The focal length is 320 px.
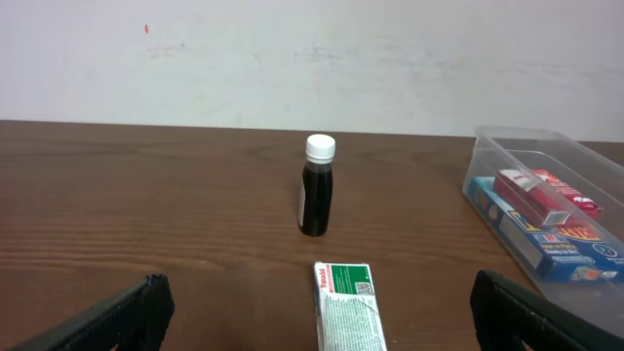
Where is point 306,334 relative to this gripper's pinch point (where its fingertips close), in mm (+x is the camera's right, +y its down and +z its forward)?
(-6, 99, 168)

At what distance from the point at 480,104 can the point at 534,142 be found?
0.714 ft

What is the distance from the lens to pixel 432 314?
29.0cm

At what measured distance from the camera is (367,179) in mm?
486

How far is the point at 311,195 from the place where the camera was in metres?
0.34

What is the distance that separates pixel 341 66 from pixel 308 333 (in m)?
0.45

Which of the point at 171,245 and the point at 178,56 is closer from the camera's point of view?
the point at 171,245

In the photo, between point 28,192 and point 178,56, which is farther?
point 178,56

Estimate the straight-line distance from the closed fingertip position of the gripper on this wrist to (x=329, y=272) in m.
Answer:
0.20

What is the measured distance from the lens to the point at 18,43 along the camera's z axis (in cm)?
50.9

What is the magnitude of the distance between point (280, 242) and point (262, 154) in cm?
21.3

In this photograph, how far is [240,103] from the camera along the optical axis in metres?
0.59

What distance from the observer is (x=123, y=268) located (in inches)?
12.09

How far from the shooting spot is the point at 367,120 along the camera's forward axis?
623mm

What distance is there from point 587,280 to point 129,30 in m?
0.67

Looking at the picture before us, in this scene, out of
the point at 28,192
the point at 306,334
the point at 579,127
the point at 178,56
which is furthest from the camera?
the point at 579,127

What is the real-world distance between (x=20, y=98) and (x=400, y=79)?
0.68 m

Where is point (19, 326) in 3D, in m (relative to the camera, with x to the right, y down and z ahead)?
(-0.235, 0.120, 0.251)

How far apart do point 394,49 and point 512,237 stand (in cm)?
36.2

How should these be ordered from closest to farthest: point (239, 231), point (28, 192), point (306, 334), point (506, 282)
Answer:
point (506, 282) → point (306, 334) → point (239, 231) → point (28, 192)

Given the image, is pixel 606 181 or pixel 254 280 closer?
pixel 254 280

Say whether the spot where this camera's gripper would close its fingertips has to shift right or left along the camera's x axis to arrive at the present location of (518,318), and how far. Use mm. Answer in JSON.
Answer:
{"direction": "right", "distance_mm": 49}

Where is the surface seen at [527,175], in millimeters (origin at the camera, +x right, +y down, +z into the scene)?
(224, 0, 330)

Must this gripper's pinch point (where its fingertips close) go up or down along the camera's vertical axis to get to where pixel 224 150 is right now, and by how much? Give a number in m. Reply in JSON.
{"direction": "up", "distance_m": 0.077}

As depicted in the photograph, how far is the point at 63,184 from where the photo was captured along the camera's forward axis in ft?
1.37

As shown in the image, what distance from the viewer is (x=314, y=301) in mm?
290

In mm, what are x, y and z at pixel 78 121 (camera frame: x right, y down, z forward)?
(-438, -102, 583)
